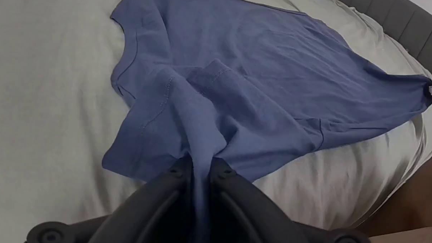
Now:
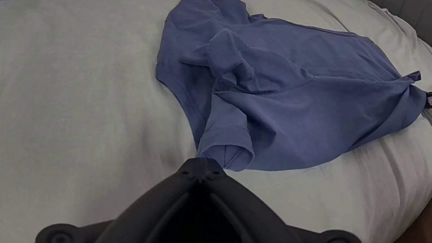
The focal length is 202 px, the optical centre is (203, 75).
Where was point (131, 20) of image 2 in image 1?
out of view
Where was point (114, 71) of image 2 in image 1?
[73, 30]
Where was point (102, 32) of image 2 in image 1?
[68, 4]
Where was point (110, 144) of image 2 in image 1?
[57, 82]
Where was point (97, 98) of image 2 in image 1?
[53, 49]
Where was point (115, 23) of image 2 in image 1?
out of view
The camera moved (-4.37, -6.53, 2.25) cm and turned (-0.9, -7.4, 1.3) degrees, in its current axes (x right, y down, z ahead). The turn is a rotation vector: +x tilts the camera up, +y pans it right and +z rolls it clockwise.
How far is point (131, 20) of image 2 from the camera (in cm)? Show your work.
Same point in image 1: out of view, so can't triangulate
Depth ≈ 39.4 cm
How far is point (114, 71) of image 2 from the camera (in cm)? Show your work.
Same point in image 1: (73, 30)
Lens distortion: too large to triangulate
Depth ≈ 27.7 cm
